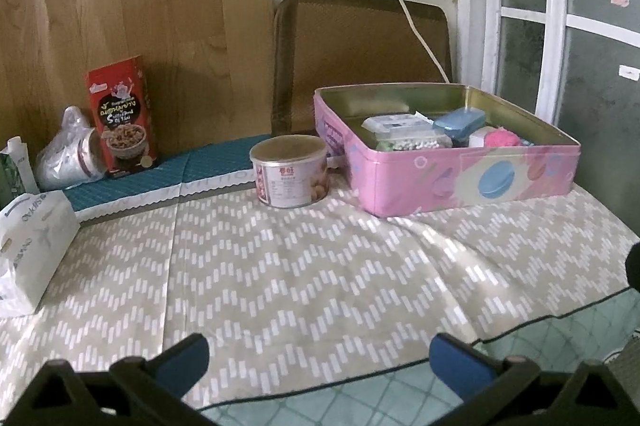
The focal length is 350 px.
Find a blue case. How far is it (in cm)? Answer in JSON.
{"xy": [460, 122], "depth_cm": 48.1}
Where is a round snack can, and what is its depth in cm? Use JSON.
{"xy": [290, 173], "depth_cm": 34.0}
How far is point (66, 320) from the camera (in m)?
0.243
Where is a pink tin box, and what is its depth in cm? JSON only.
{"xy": [467, 175], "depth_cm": 32.9}
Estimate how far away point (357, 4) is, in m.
0.526
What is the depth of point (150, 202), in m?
0.396
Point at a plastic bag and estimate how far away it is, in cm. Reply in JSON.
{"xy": [64, 152], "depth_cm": 45.4}
